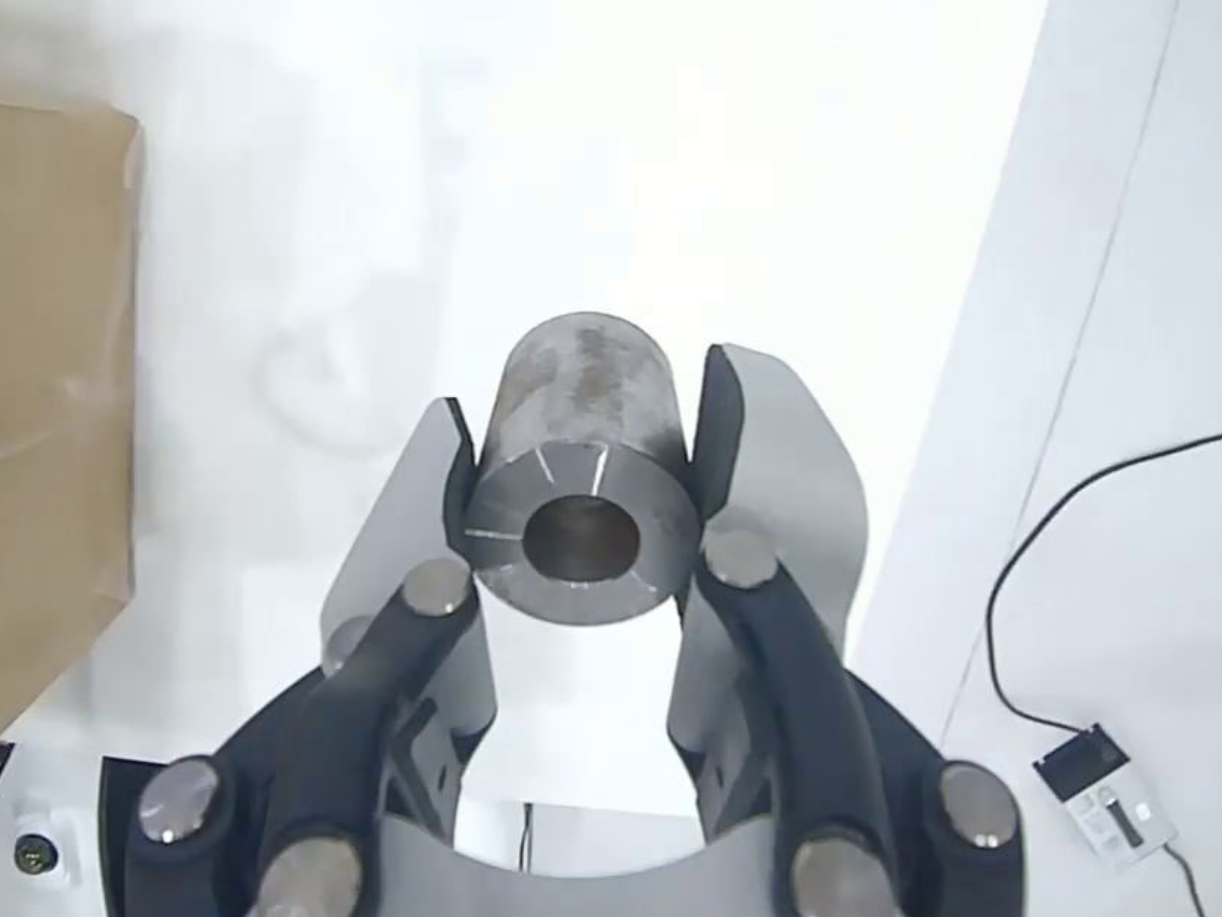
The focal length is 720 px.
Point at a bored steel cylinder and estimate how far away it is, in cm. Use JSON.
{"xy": [580, 517], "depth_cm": 11.0}
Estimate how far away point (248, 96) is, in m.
0.29
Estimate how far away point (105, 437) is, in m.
0.31
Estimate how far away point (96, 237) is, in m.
0.27
